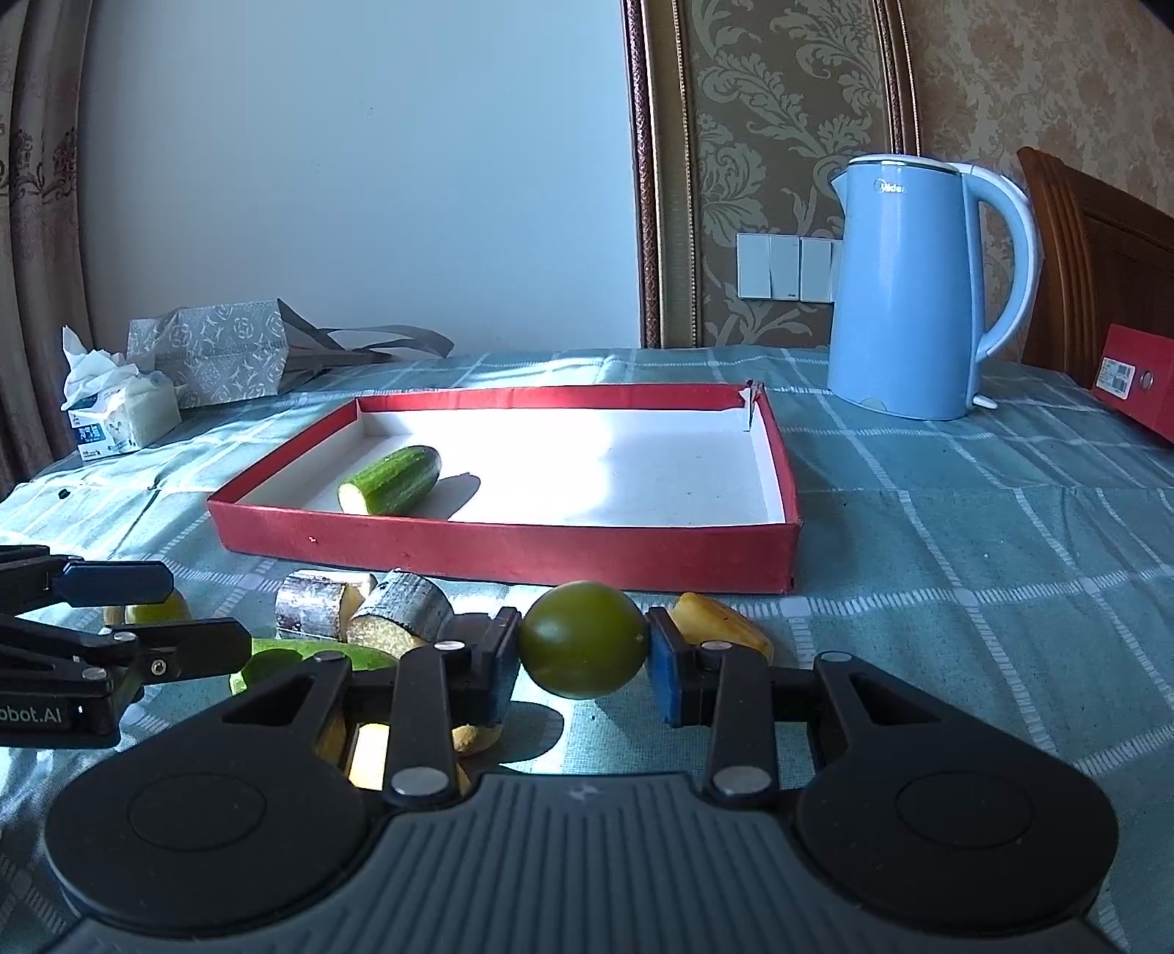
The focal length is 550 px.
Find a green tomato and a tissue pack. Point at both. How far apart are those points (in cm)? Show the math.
Green tomato: pixel (585, 637), depth: about 12.4 cm
Tissue pack: pixel (124, 419), depth: about 45.5 cm
Offset in the image plane: about 52.9 cm
Depth offset = 45.5 - 12.4 = 33.1 cm
Total distance = sqrt(offset in the image plane^2 + depth offset^2) = sqrt(52.9^2 + 33.1^2) = 62.4 cm
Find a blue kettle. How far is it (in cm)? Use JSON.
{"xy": [910, 343], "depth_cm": 39.8}
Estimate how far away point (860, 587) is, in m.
0.224
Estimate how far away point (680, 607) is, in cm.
19.1
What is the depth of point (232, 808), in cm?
4.4
